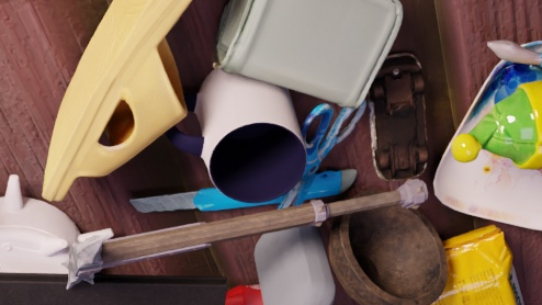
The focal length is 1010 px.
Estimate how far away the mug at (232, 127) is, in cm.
82.2
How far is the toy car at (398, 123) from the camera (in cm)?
87.5
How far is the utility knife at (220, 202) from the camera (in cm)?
92.1
